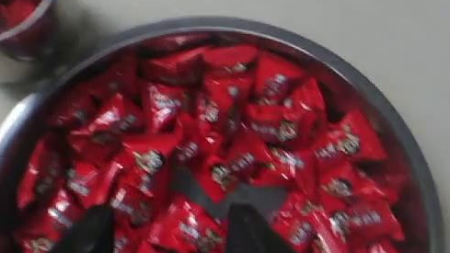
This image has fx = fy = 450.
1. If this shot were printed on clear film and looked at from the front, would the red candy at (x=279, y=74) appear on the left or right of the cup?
right
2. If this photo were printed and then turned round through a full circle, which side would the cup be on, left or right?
left
